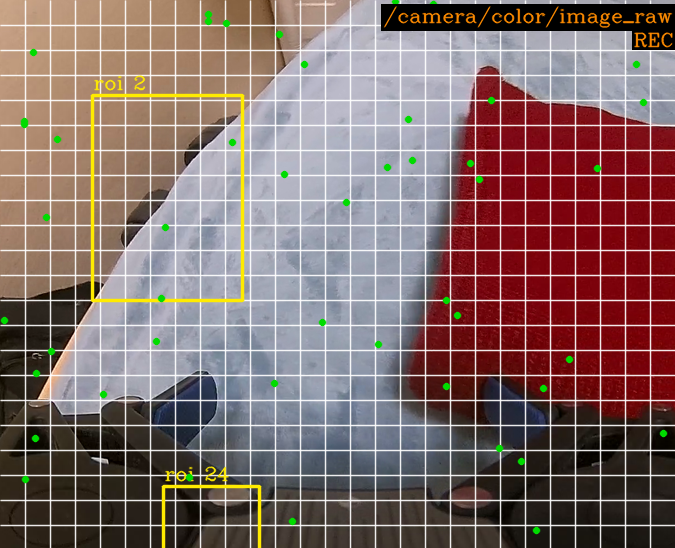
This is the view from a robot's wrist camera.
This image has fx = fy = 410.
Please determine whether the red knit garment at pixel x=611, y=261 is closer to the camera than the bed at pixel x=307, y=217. Yes
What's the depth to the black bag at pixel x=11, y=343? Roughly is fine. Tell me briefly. 0.36m.
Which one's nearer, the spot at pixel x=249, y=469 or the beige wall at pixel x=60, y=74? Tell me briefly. The spot at pixel x=249, y=469 is the nearer one.
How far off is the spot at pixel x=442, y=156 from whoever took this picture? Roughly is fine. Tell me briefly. About 0.30m from the camera.
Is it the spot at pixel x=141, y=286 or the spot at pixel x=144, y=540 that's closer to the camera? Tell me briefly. The spot at pixel x=144, y=540.
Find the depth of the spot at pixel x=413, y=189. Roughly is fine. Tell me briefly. Somewhere near 0.28m.
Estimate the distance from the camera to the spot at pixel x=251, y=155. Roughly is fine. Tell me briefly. The camera is 0.32m from the spot at pixel x=251, y=155.
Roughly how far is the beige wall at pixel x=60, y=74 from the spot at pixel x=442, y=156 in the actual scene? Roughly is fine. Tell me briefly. I get 0.65m.
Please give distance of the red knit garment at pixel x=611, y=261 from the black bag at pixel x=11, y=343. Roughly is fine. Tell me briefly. approx 0.56m
